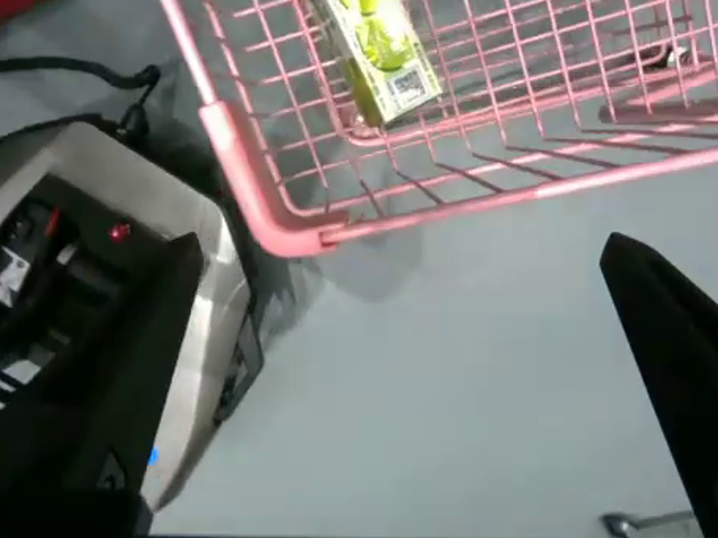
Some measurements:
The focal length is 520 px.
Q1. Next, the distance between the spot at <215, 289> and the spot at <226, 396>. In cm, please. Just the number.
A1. 18.6

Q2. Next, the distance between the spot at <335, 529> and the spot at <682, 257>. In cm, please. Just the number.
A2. 92.1

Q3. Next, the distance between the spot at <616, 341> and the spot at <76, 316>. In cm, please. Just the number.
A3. 93.6

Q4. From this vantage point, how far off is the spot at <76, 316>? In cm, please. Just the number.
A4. 81.9

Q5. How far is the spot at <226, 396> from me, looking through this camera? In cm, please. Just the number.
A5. 80.7

